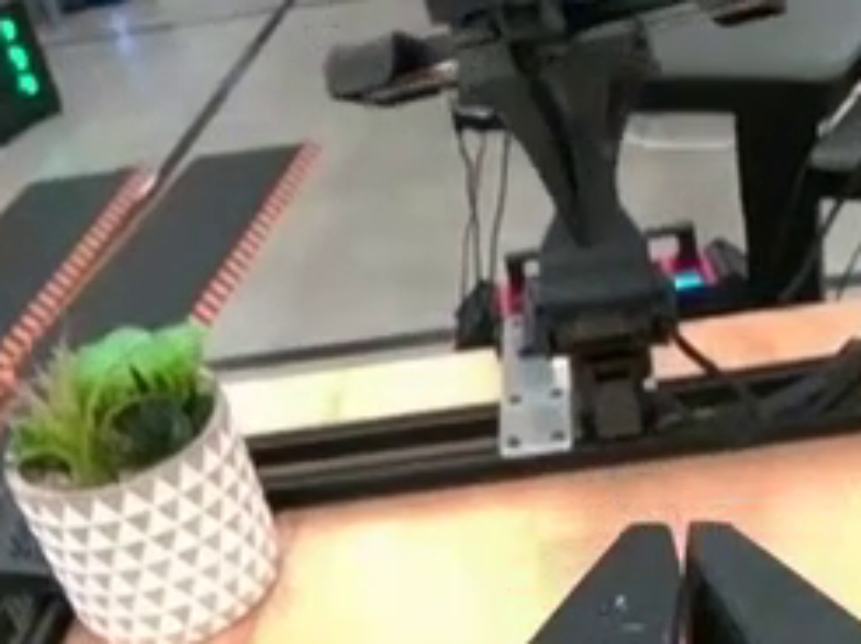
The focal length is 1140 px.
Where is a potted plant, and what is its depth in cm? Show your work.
Pixel: (131, 477)
Endpoints: (82, 348), (195, 642)
Size in pixels = sqrt((195 - 82)^2 + (642 - 348)^2) = 315 px
Physical size: about 18.5 cm
Depth = focal length * physical size / size in pixels = 1140 * 18.5 / 315 = 67.0 cm
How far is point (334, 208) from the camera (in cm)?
345.1
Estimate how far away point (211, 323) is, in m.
2.919
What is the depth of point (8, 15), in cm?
451.2
